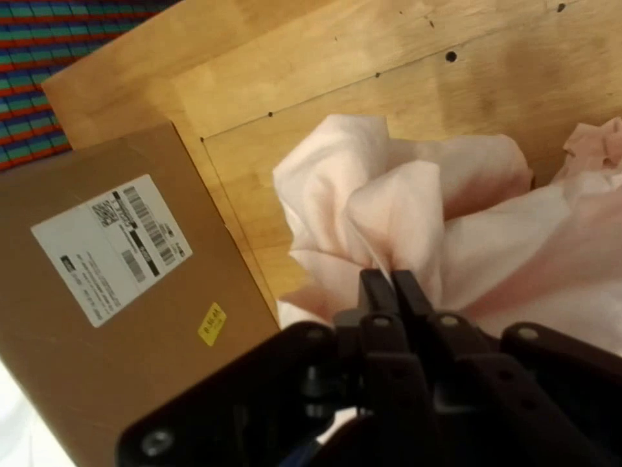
### For this photo, is point (x=461, y=329) or point (x=171, y=300) closer to the camera? Answer in JSON.
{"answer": "point (x=461, y=329)"}

### Distance, point (x=186, y=242) to point (x=540, y=158) in centimeters? A rough figure will do. Answer in JSON.
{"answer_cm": 38}

### Is point (x=540, y=158) nearer the camera than point (x=145, y=113), or is it the reverse? Answer in JSON.
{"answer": "point (x=540, y=158)"}

### Looking at this photo, would you say point (x=476, y=21) is nearer to the camera than point (x=186, y=242)? Answer in JSON.
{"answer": true}

### Say the depth of point (x=186, y=374). Measure in centimeters. A rough figure will do. Answer in JSON.
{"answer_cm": 49}

